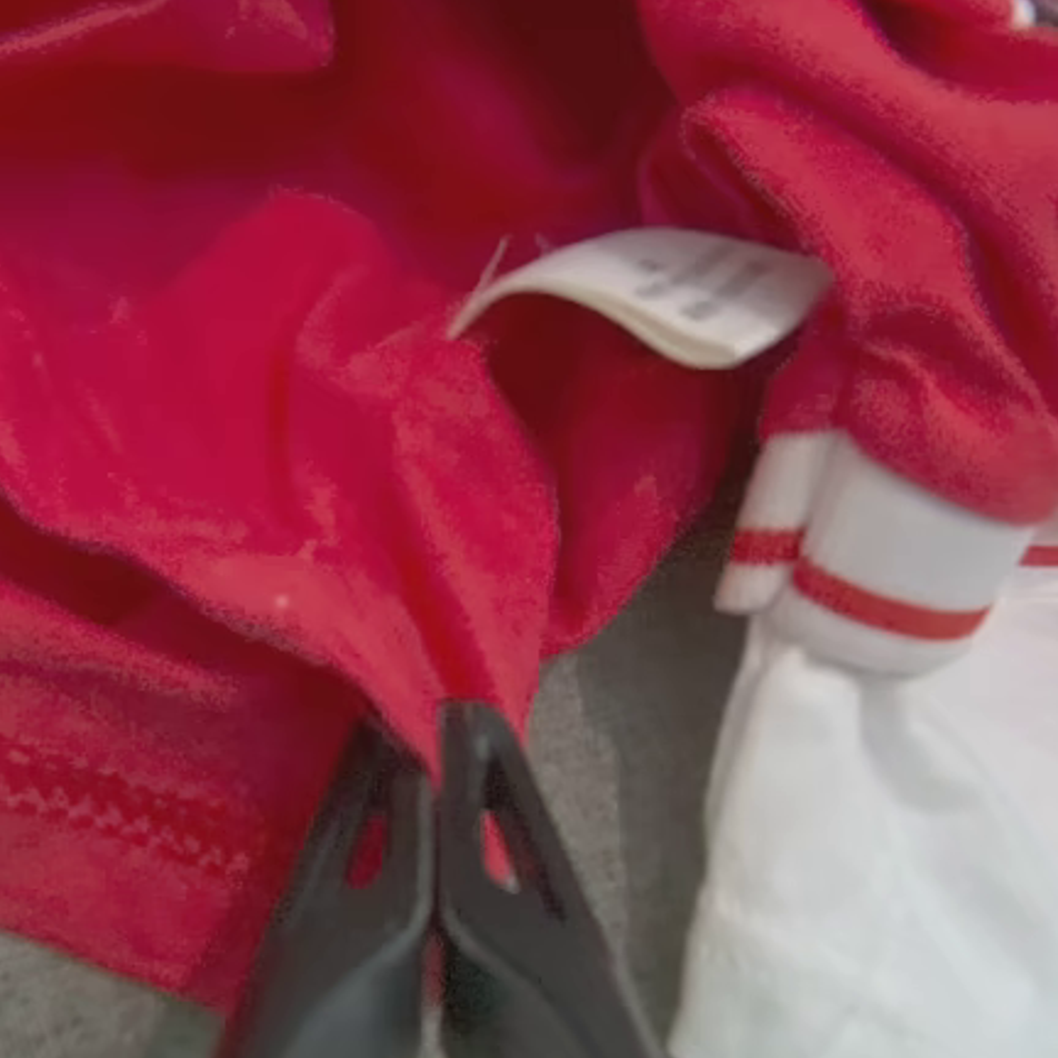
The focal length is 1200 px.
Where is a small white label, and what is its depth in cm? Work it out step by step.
Pixel: (652, 290)
Opposite edges: (514, 271), (805, 317)
Apparent size = sqrt((805 - 514)^2 + (317 - 271)^2) = 295 px
Real size: about 2.6 cm
Distance = focal length * real size / apparent size = 1200 * 2.6 / 295 = 10.6 cm
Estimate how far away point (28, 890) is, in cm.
10.4
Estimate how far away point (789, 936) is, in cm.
12.0
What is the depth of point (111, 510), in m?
0.103
